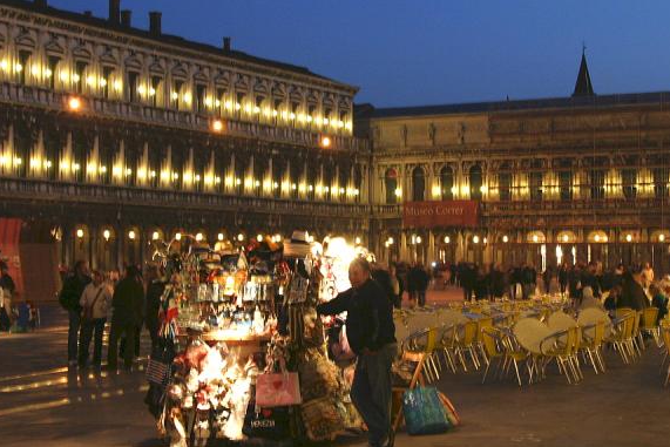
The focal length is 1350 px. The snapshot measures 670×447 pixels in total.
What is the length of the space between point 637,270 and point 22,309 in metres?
15.1

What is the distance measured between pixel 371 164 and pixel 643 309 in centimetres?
5595

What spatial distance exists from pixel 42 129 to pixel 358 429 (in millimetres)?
46884

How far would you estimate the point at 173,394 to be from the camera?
37.3 feet

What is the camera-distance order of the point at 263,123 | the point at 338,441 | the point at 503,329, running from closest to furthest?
the point at 338,441, the point at 503,329, the point at 263,123

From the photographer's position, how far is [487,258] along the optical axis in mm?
73129

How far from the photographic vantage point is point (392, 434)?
10845mm

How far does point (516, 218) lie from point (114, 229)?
23.1m

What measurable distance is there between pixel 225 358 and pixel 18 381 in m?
7.15

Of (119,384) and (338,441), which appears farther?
(119,384)

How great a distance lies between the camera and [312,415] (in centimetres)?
1128

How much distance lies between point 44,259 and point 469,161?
125ft

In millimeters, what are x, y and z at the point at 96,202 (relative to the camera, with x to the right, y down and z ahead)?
(-10205, -910, 58109)

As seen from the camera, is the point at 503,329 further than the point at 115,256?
No

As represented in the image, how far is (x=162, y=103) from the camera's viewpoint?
209 ft

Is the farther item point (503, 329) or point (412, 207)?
point (412, 207)

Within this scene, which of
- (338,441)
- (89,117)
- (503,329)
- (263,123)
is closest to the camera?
(338,441)

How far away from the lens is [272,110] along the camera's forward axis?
71.2 m

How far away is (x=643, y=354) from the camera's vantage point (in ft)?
70.2

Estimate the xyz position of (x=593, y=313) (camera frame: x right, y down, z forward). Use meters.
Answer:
(3.53, 1.23, 18.39)

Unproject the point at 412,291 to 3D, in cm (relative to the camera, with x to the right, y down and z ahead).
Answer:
(232, 203, 4036)

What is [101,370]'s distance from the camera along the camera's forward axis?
19532 mm

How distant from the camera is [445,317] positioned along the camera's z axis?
19.0 m
